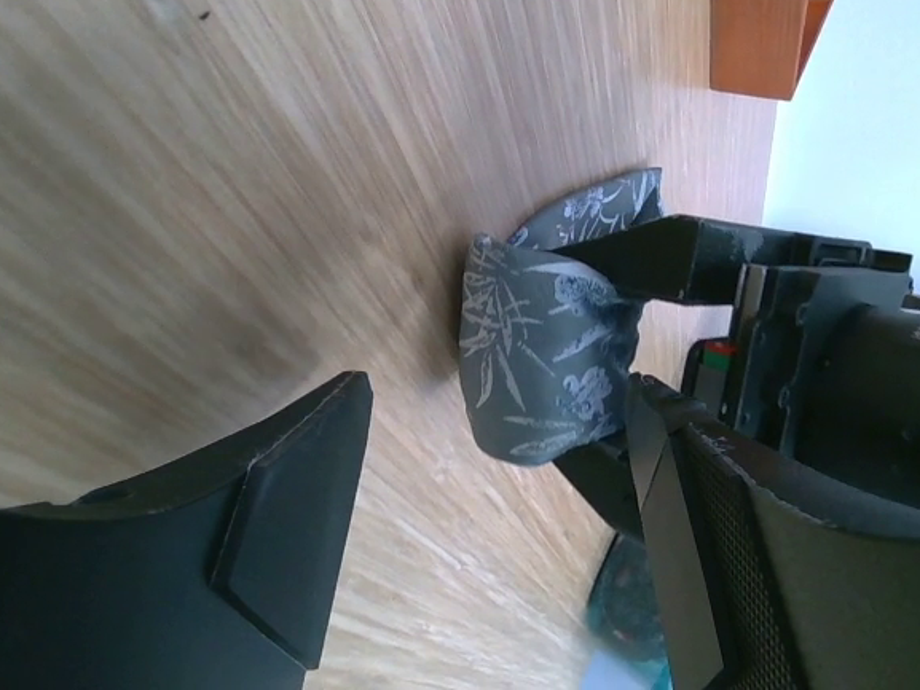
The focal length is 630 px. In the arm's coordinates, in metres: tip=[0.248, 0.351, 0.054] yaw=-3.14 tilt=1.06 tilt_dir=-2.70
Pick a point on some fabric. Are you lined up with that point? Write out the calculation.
Fabric: at (546, 327)
Where the gripper would land if it went straight down: (369, 336)
Gap right in the image ~ 0.023 m
Gap up in the image ~ 0.005 m
Image right, in the arm's axes = (cos(yaw), sin(yaw)) = (cos(-3.14), sin(-3.14)) = (-1.000, -0.002)
Image up, in the arm's axes = (-sin(yaw), cos(yaw)) = (0.002, -1.000)
Move = gap right * image right + gap up * image up = 0.023 * (-1.000, -0.002) + 0.005 * (0.002, -1.000) = (-0.023, -0.005) m
Goal = tip + move = (0.248, 0.351) + (-0.023, -0.005) = (0.225, 0.346) m
Length of the move = sqrt((-0.023)**2 + (-0.005)**2) = 0.024 m
Lined up (within 0.02 m)? 0.024 >= 0.02, so no
